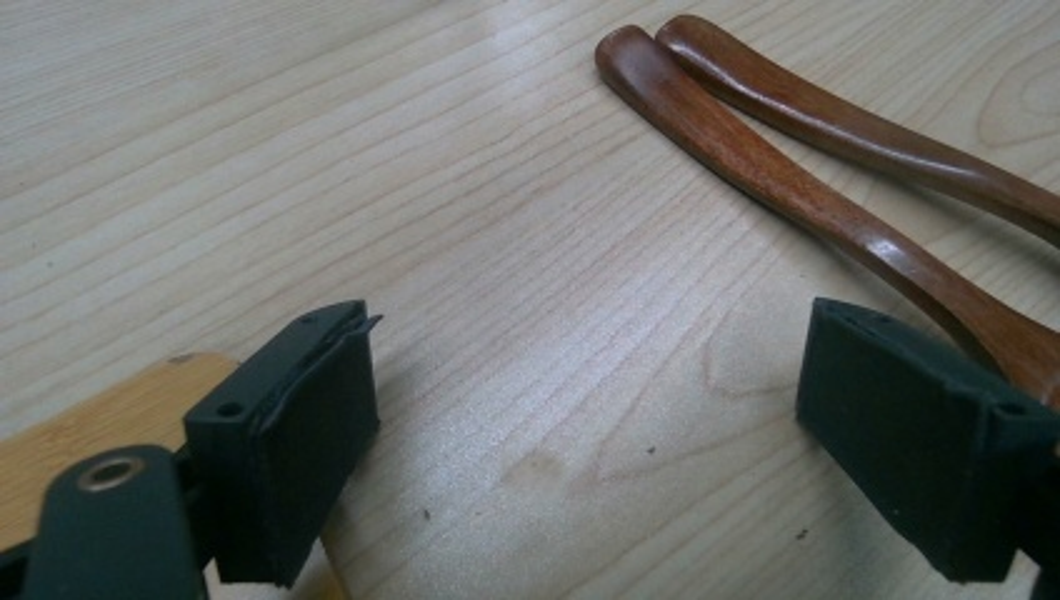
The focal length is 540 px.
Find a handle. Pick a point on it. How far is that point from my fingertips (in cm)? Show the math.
Where the fingertips would meet: at (576, 336), depth: about 11.4 cm
Handle: at (808, 113), depth: about 12.8 cm
Ahead = object depth - fingertip depth = 12.8 - 11.4 = 1.4 cm
Right of the fingertips: about 5.6 cm
Down from the fingertips: about -5.2 cm
Total distance = sqrt(ahead^2 + right^2 + down^2) = sqrt(1.4^2 + 5.6^2 + (-5.2)^2) = 7.8 cm
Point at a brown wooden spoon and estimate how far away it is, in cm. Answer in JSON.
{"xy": [998, 336], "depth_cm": 9.5}
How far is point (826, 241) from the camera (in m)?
0.114
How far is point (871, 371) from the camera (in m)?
0.072
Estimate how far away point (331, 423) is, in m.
0.070
